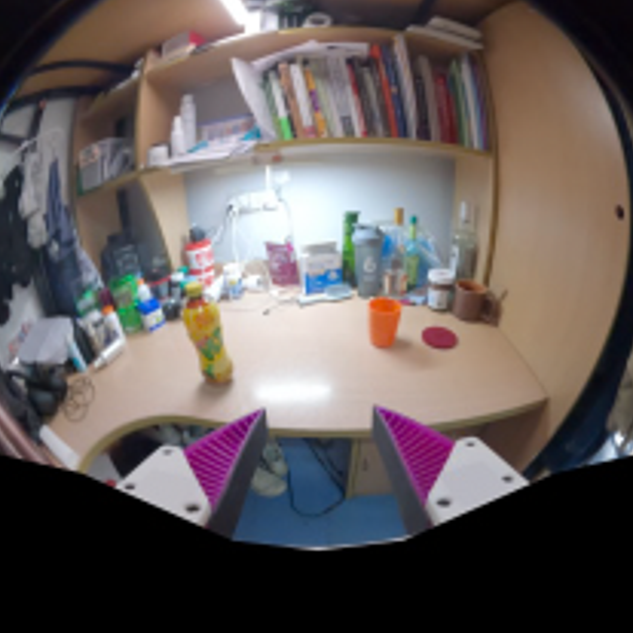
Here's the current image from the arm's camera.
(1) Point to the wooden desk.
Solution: <298, 380>
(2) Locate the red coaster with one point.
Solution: <441, 337>
